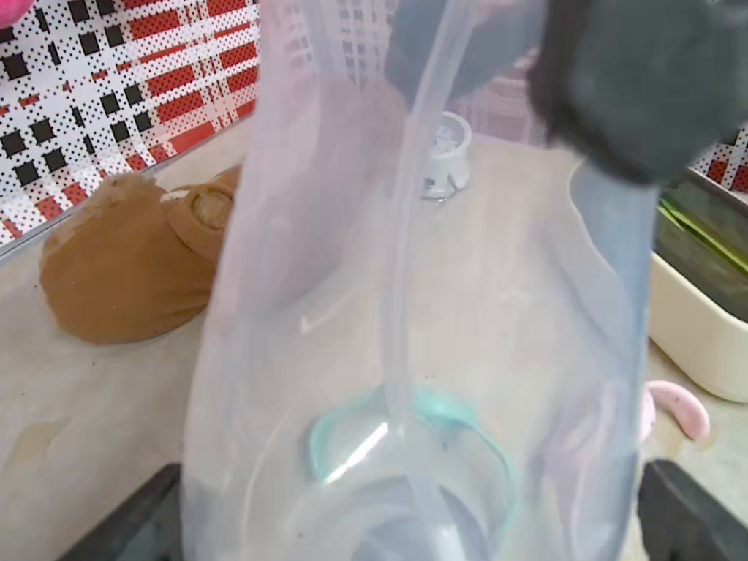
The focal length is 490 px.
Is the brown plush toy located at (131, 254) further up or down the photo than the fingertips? up
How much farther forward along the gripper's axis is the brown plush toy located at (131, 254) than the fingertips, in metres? 0.236 m
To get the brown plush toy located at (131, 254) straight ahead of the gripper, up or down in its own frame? down
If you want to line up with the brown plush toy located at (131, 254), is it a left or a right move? left
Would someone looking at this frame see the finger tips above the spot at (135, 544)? yes
